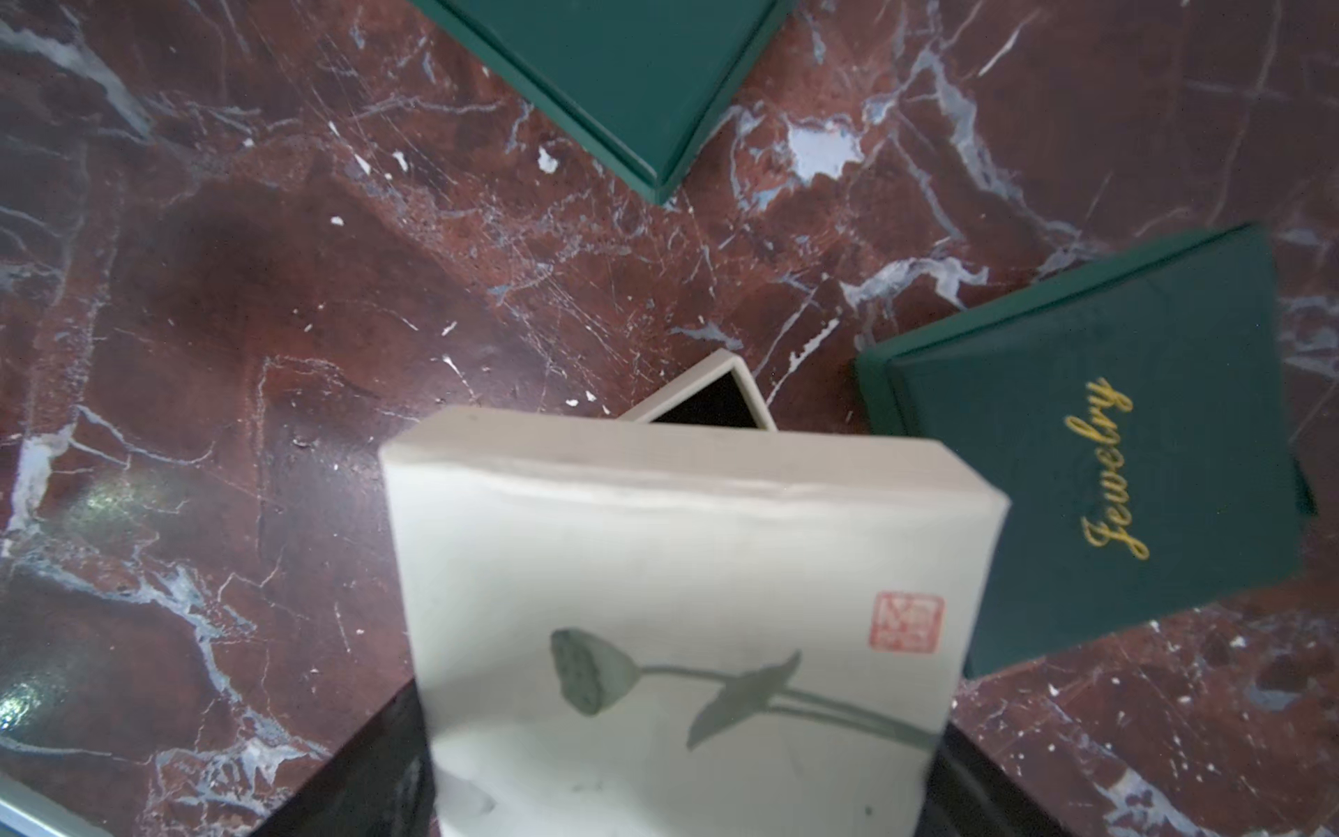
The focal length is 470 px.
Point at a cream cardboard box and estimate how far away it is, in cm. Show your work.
Location: (690, 605)
Opposite edges: (406, 617), (963, 656)
Apparent size = √((963 - 406)² + (656 - 617)²) = 558 px
Actual size ≈ 8.5 cm
Depth = focal length · actual size / apparent size = 470 · 8.5 / 558 = 7.2 cm
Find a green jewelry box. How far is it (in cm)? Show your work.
Location: (1099, 388)
Opposite edges: (1052, 278), (1158, 616)
Apparent size = √((1158 - 1052)² + (616 - 278)²) = 354 px
Actual size ≈ 8.4 cm
Depth = focal length · actual size / apparent size = 470 · 8.4 / 354 = 11.2 cm
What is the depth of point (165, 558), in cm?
16.1
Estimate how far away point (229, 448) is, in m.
0.153
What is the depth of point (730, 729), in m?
0.075
